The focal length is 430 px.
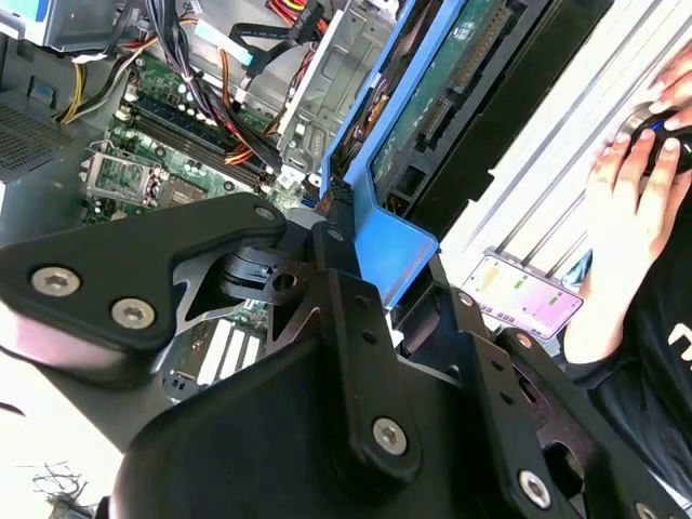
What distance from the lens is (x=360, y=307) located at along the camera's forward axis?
0.291 feet

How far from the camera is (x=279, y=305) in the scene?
0.113 m

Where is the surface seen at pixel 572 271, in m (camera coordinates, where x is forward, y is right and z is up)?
(0.535, 0.287, -0.018)

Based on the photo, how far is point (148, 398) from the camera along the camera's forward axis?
2.61 inches

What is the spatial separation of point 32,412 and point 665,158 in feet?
1.634

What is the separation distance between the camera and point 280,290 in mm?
111

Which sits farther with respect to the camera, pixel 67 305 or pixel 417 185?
pixel 417 185

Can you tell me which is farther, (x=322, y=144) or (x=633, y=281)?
(x=633, y=281)

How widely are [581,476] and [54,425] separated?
0.319 feet

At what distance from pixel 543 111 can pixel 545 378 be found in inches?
16.30

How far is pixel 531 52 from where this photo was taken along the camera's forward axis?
10.9 centimetres

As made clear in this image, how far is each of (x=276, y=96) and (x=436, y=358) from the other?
375 mm

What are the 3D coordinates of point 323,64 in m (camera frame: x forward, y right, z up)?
(0.408, -0.019, 0.184)

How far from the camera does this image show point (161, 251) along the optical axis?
0.263 feet

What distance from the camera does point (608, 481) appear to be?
79mm

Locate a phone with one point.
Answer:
(524, 297)

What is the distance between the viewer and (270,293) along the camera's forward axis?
0.363 ft

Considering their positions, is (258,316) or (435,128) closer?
(435,128)
